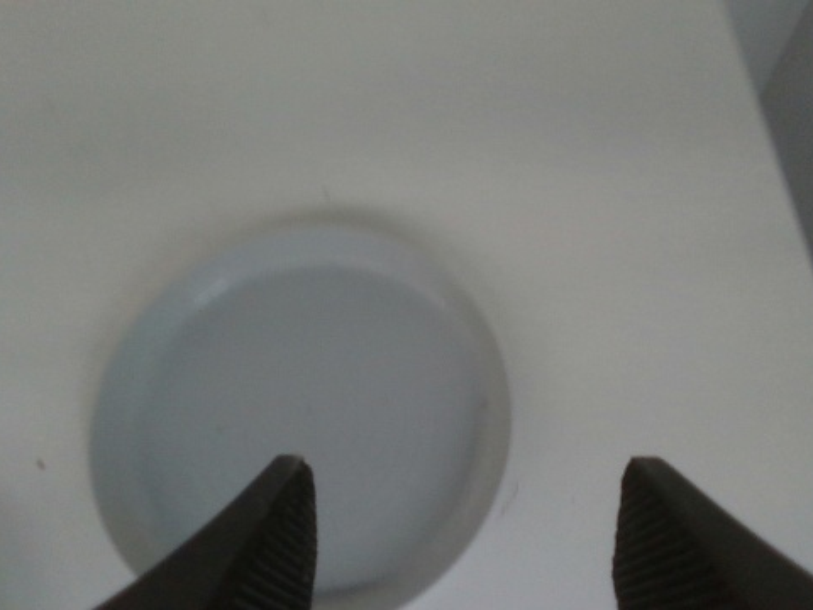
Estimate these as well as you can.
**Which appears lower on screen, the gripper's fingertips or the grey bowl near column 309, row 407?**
the gripper's fingertips

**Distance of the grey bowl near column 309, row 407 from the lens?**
0.357 m

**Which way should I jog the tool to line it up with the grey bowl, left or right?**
left

